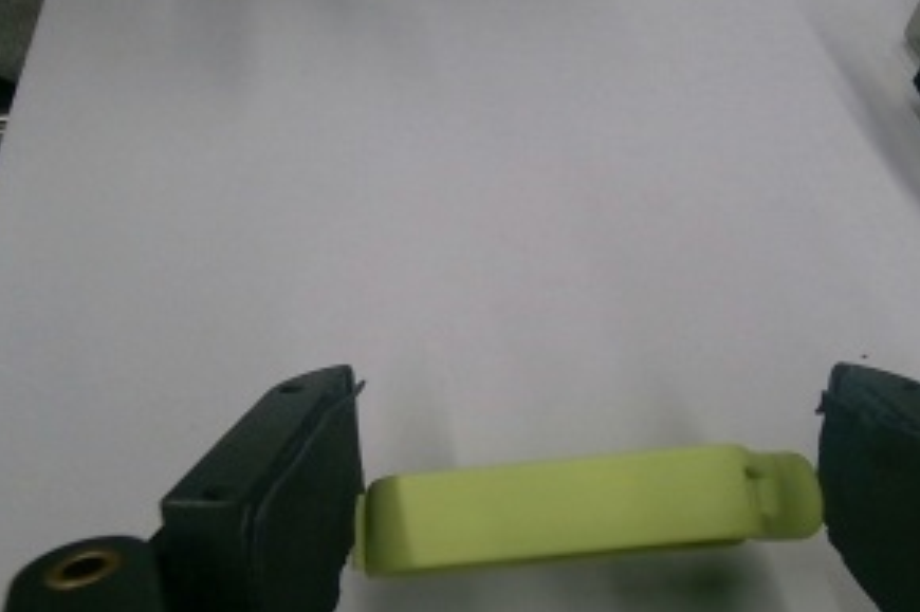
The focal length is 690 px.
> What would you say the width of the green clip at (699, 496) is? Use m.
0.011 m.
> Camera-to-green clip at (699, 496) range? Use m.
0.082 m.
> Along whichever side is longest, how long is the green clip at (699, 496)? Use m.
0.058 m.
